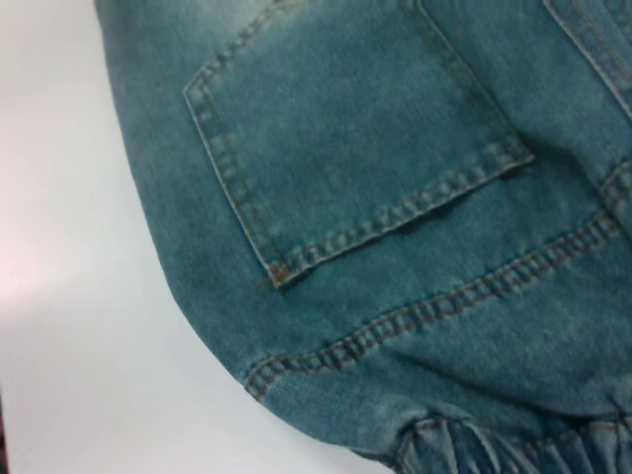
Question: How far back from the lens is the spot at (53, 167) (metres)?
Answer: around 0.290 metres

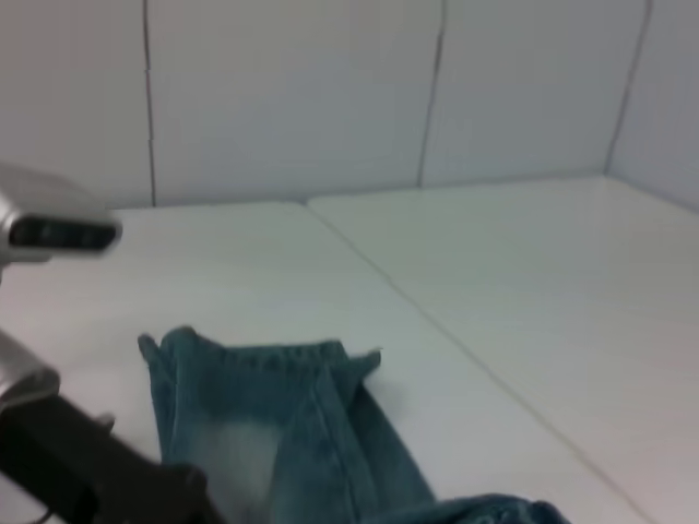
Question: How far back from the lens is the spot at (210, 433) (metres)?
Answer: around 0.470 metres

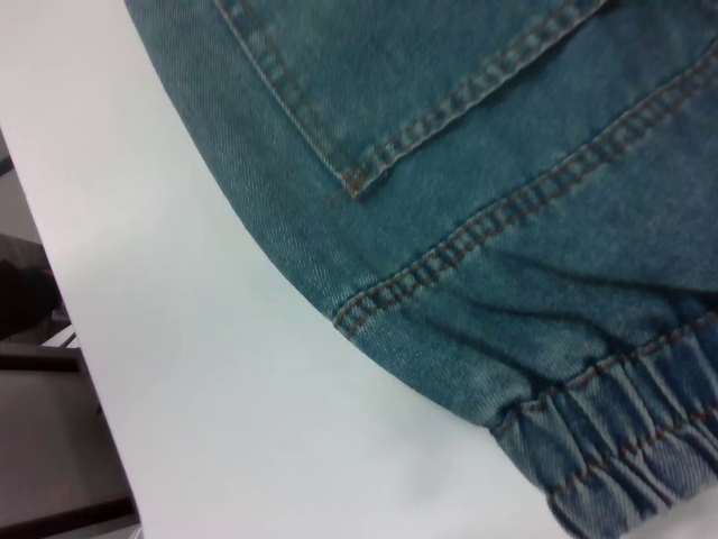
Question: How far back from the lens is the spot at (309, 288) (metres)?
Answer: around 0.240 metres

